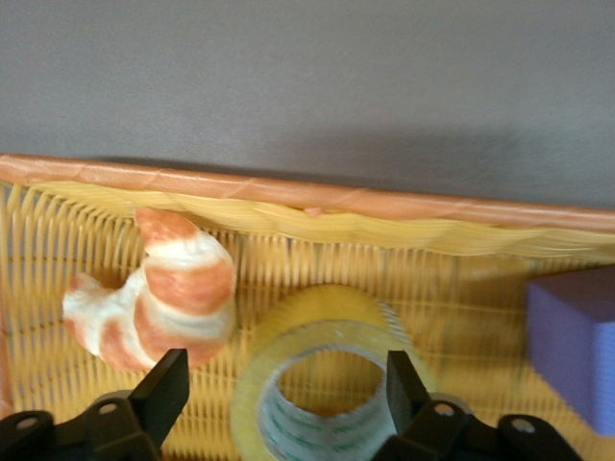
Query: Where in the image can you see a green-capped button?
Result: I'd need a view that shows the green-capped button, and this one doesn't.
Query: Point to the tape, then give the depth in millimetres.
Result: (317, 322), 186 mm
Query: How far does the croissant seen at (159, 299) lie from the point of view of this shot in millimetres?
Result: 187 mm
